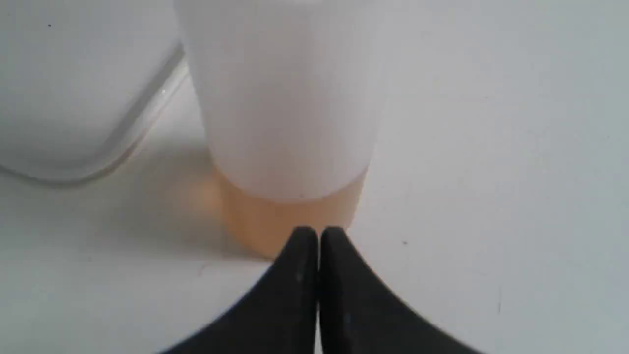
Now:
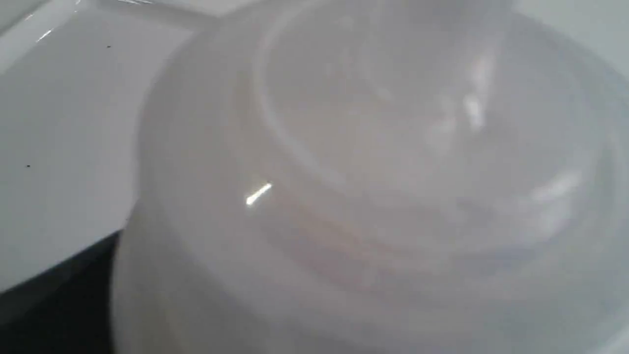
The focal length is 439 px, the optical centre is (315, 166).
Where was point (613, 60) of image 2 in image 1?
out of view
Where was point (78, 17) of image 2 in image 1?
out of view
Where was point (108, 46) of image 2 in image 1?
out of view
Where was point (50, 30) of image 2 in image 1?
out of view
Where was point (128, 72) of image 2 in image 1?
out of view
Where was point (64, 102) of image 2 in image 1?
out of view
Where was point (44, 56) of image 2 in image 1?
out of view
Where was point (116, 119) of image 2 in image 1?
out of view
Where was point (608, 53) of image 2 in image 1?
out of view
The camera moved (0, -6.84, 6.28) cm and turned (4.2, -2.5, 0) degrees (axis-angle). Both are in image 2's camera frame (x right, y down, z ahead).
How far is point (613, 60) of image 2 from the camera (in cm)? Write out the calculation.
In image 1: out of view, so can't triangulate
Estimated depth ≈ 32.4 cm
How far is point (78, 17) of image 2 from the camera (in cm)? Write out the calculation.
In image 1: out of view, so can't triangulate
Estimated depth ≈ 32.8 cm
